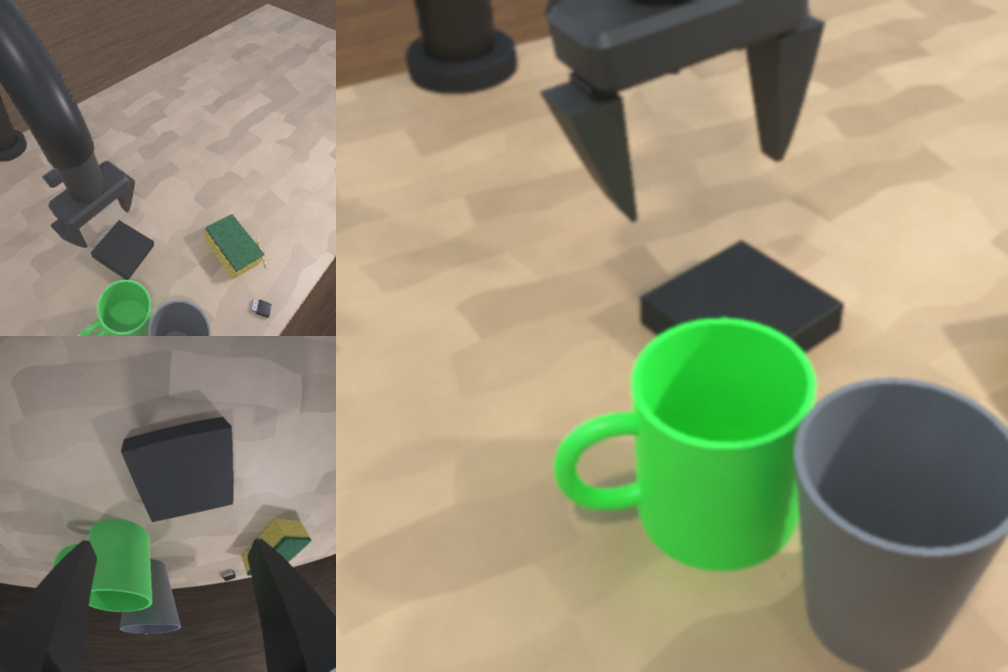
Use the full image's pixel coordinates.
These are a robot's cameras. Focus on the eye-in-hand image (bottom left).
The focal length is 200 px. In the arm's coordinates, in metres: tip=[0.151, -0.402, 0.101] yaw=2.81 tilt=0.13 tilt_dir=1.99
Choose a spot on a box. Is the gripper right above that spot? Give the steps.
Box: pixel (182, 467)
Going straight down, the gripper lands at: (163, 468)
Gap right in the image: about 0.015 m
Gap up in the image: about 0.000 m
Image right, in the arm's axes = (cos(yaw), sin(yaw)) = (cos(2.81), sin(2.81)) = (-0.946, 0.326)
Image up, in the arm's axes = (-sin(yaw), cos(yaw)) = (-0.326, -0.946)
Move = gap right * image right + gap up * image up = 0.015 * (-0.946, 0.326) + 0.000 * (-0.326, -0.946) = (-0.014, 0.005) m
Target = tip + move = (0.151, -0.402) + (-0.014, 0.005) = (0.137, -0.397) m
Length of the move = sqrt((-0.014)^2 + 0.005^2) = 0.015 m
Lined up (within 0.02 m)? 0.015 < 0.02, so yes
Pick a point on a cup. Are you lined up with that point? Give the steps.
Cup: pixel (158, 608)
Going straight down, the gripper lands at: (163, 468)
Gap right in the image: about -0.016 m
Gap up in the image: about -0.162 m
Image right, in the arm's axes = (cos(yaw), sin(yaw)) = (cos(2.81), sin(2.81)) = (-0.946, 0.326)
Image up, in the arm's axes = (-sin(yaw), cos(yaw)) = (-0.326, -0.946)
Move = gap right * image right + gap up * image up = -0.016 * (-0.946, 0.326) + (-0.162) * (-0.326, -0.946) = (0.068, 0.148) m
Target = tip + move = (0.151, -0.402) + (0.068, 0.148) = (0.219, -0.254) m
Length of the move = sqrt(0.068^2 + 0.148^2) = 0.163 m
Lined up (within 0.02 m)? 0.163 >= 0.02, so no
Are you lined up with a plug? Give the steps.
Plug: pixel (228, 575)
Going straight down, the gripper lands at: (163, 468)
Gap right in the image: about 0.112 m
Gap up in the image: about -0.245 m
Image right, in the arm's axes = (cos(yaw), sin(yaw)) = (cos(2.81), sin(2.81)) = (-0.946, 0.326)
Image up, in the arm's axes = (-sin(yaw), cos(yaw)) = (-0.326, -0.946)
Move = gap right * image right + gap up * image up = 0.112 * (-0.946, 0.326) + (-0.245) * (-0.326, -0.946) = (-0.026, 0.268) m
Target = tip + move = (0.151, -0.402) + (-0.026, 0.268) = (0.125, -0.134) m
Length of the move = sqrt((-0.026)^2 + 0.268^2) = 0.269 m
Lined up (within 0.02 m)? 0.269 >= 0.02, so no
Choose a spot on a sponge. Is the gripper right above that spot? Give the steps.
Sponge: pixel (283, 539)
Going straight down, the gripper lands at: (163, 468)
Gap right in the image: about 0.145 m
Gap up in the image: about -0.101 m
Image right, in the arm's axes = (cos(yaw), sin(yaw)) = (cos(2.81), sin(2.81)) = (-0.946, 0.326)
Image up, in the arm's axes = (-sin(yaw), cos(yaw)) = (-0.326, -0.946)
Move = gap right * image right + gap up * image up = 0.145 * (-0.946, 0.326) + (-0.101) * (-0.326, -0.946) = (-0.104, 0.143) m
Target = tip + move = (0.151, -0.402) + (-0.104, 0.143) = (0.047, -0.259) m
Length of the move = sqrt((-0.104)^2 + 0.143^2) = 0.177 m
Lined up (within 0.02 m)? 0.177 >= 0.02, so no
